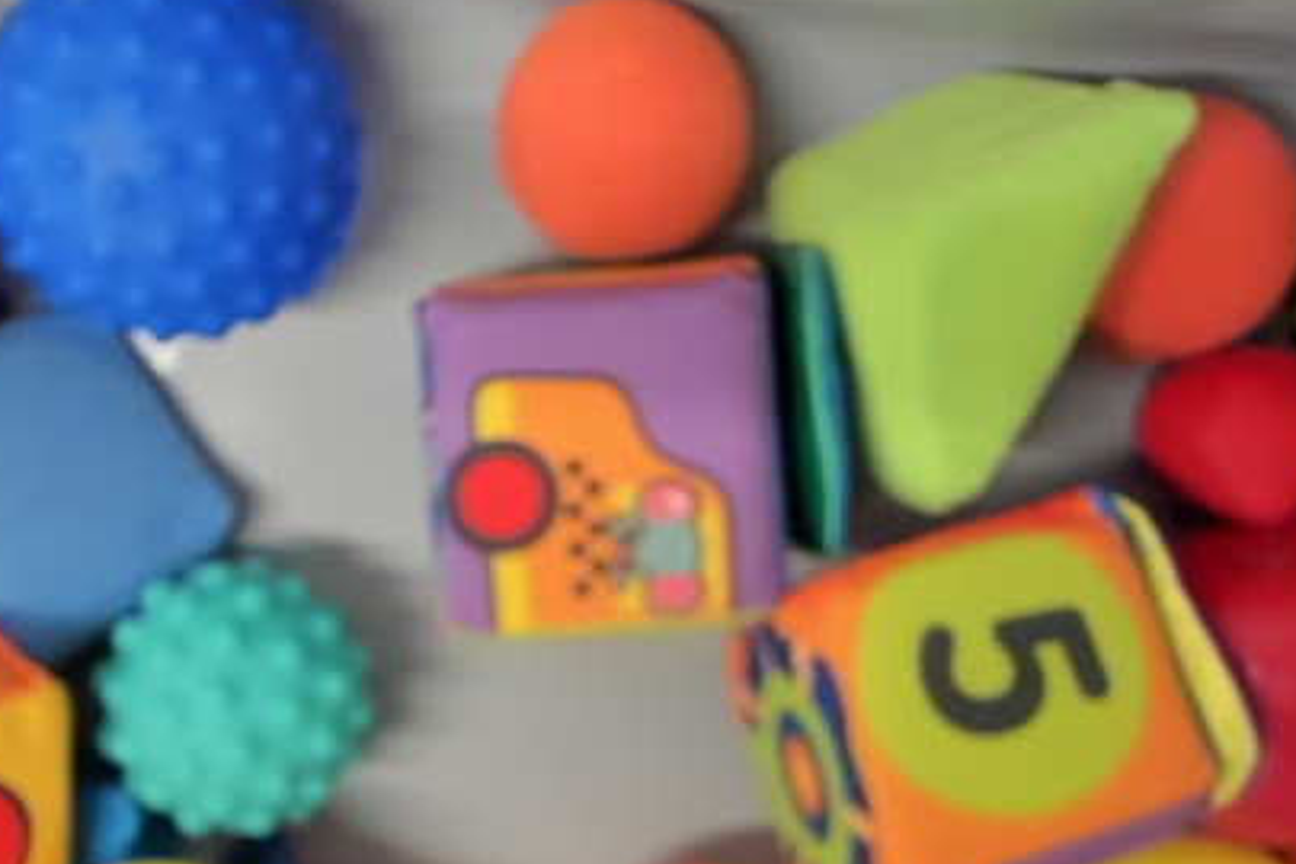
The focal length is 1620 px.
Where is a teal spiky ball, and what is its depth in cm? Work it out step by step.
Location: (232, 696)
Edge pixels: (144, 807), (316, 596)
Apparent size = √((316 - 144)² + (807 - 596)²) = 272 px
True size ≈ 6.6 cm
Depth = focal length × true size / apparent size = 1620 × 6.6 / 272 = 39.3 cm
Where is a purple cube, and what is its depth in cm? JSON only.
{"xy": [600, 446], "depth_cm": 34.6}
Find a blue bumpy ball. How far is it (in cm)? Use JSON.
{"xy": [161, 139], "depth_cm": 33.4}
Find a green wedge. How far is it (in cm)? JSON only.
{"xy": [984, 260], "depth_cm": 33.5}
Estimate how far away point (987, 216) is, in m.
0.331
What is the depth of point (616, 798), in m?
0.450
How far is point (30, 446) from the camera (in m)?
0.398
